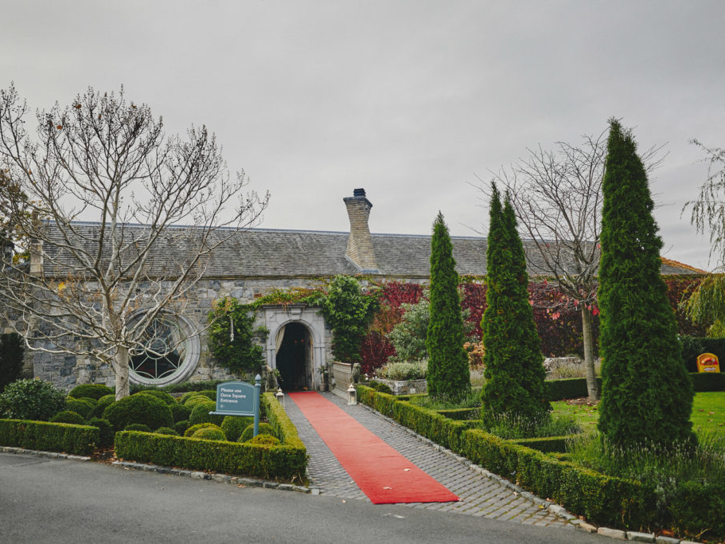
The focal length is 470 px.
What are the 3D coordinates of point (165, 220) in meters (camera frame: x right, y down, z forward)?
(-4.52, -1.19, 10.65)

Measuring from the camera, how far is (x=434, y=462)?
8.25 meters

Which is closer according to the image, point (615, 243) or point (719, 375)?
point (615, 243)

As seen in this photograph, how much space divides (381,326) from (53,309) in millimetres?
11405

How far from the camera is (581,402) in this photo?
1272 centimetres

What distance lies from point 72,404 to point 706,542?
37.6 feet

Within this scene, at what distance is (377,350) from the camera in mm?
18140

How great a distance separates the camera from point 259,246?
63.6 feet

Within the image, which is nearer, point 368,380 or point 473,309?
point 368,380

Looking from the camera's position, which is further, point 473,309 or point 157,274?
point 473,309

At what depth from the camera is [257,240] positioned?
19746 millimetres

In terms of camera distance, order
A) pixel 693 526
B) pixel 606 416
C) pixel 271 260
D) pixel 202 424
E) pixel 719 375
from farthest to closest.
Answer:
pixel 271 260
pixel 719 375
pixel 202 424
pixel 606 416
pixel 693 526

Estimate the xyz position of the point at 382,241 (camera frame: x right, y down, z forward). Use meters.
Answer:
(0.92, -1.42, 22.14)

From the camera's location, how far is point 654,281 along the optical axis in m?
6.52

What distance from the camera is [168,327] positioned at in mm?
16669

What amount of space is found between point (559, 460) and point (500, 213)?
5.09m

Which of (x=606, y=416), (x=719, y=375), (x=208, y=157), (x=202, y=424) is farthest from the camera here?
(x=719, y=375)

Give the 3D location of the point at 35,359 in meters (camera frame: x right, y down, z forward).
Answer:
(-10.49, 2.81, 14.72)

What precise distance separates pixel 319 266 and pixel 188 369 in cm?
635

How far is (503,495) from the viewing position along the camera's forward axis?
6560mm

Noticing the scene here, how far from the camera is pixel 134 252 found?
639 inches

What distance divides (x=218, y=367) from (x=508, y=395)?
1128 centimetres

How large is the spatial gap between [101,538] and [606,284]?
7.06 meters
